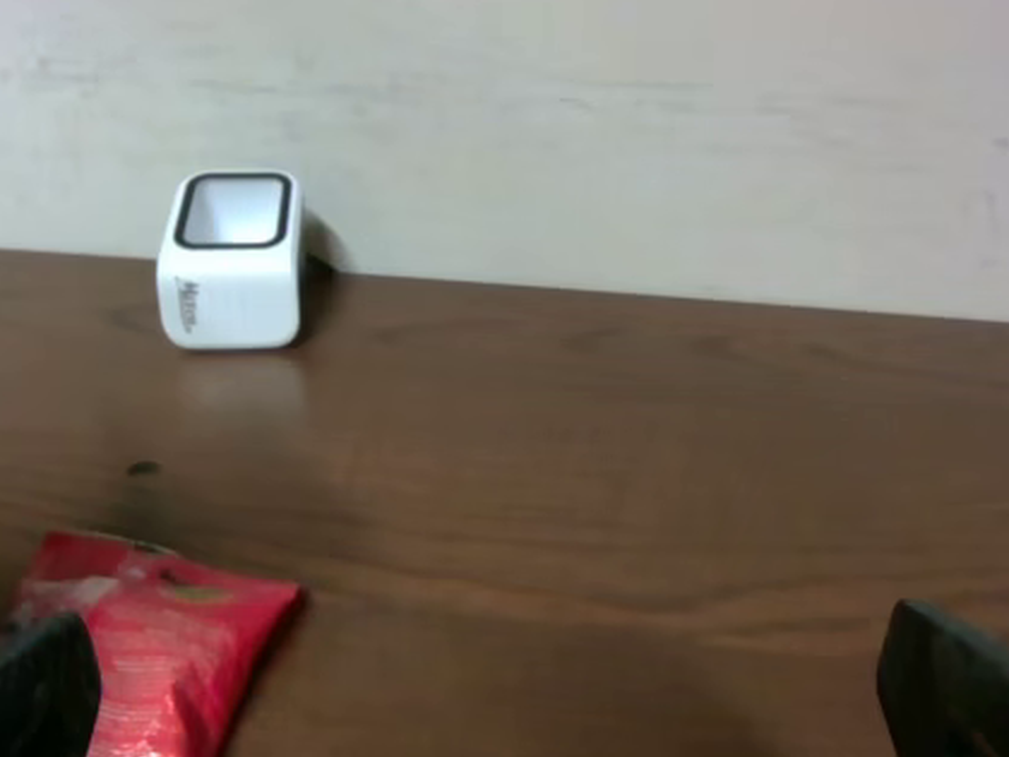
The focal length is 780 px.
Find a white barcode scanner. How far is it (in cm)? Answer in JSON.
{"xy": [229, 260], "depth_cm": 47.9}
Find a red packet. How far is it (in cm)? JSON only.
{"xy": [181, 621], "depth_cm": 26.8}
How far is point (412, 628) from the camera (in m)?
0.31
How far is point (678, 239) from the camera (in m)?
0.58
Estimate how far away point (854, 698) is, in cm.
28.4
